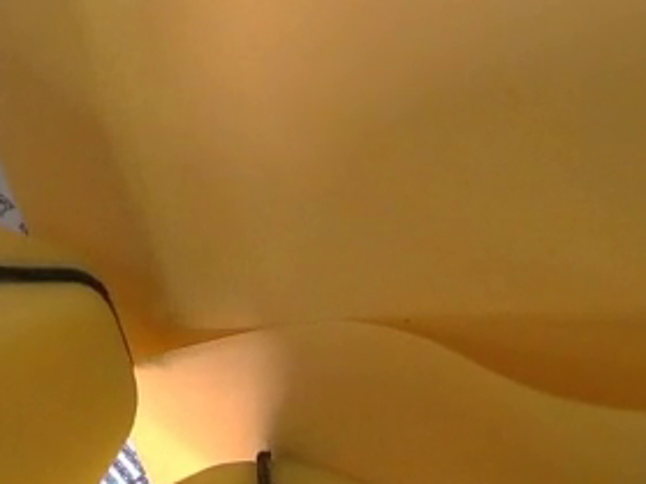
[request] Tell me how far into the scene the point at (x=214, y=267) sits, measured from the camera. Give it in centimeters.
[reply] The camera is 8.7 centimeters from the point at (x=214, y=267).
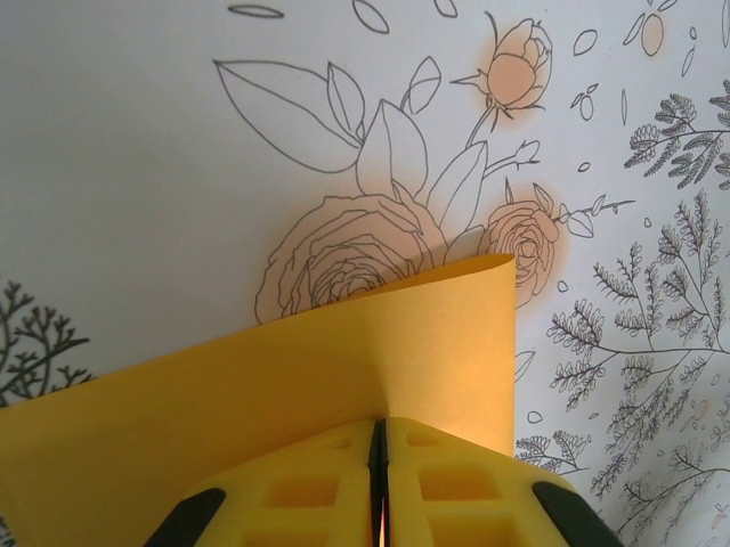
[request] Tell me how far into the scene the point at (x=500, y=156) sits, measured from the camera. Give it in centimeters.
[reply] The camera is 9.3 centimeters from the point at (x=500, y=156).
